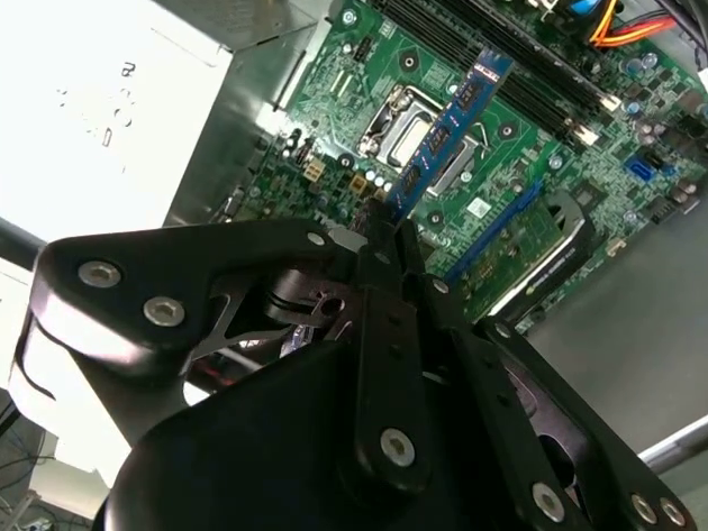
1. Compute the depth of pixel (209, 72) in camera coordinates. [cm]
14.5 cm
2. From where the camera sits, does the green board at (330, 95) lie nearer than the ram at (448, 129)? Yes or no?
no
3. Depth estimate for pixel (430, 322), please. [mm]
115 mm
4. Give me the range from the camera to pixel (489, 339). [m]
0.119 m
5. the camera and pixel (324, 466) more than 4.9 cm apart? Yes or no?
yes
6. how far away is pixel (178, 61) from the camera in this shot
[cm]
14.4 cm
